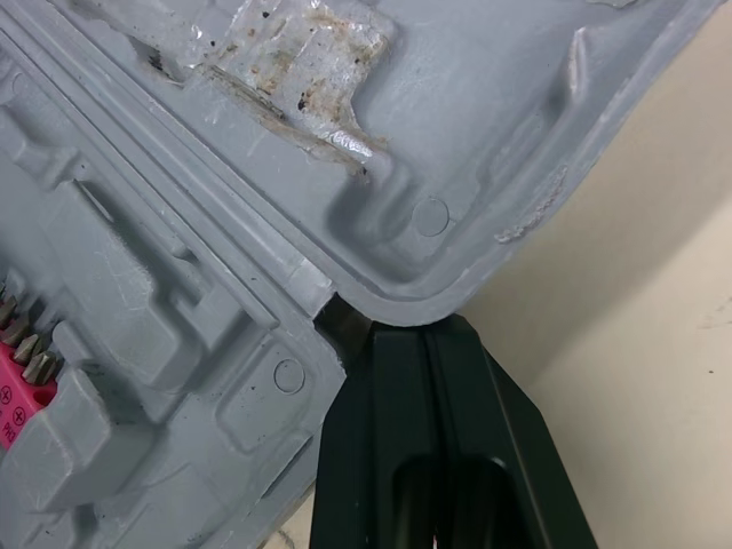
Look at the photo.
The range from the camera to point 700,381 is eight centimetres.
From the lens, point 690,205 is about nine centimetres away.
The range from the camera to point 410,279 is eight centimetres.
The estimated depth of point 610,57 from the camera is seven centimetres.
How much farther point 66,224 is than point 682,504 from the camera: four centimetres.
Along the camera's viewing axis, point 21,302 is thirteen centimetres out.
